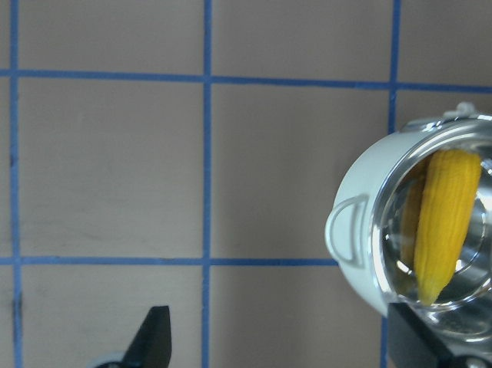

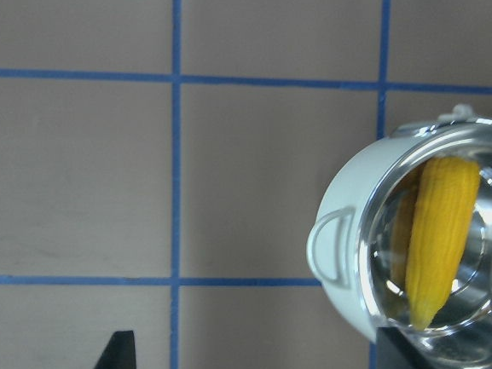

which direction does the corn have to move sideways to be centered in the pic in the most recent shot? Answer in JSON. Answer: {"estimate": "left"}
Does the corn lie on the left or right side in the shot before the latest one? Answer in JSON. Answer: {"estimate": "right"}
